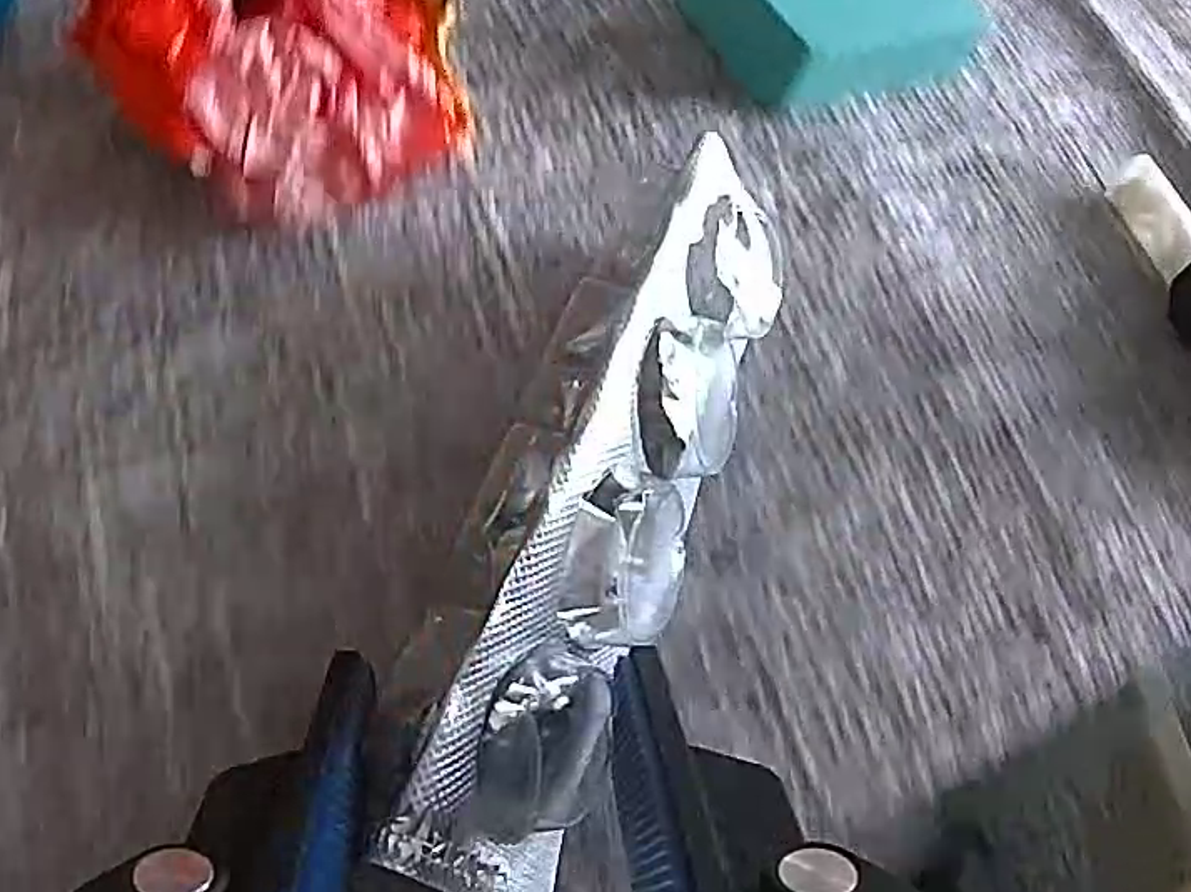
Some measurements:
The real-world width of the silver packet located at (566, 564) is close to 0.029 metres.
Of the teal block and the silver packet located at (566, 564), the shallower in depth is the silver packet.
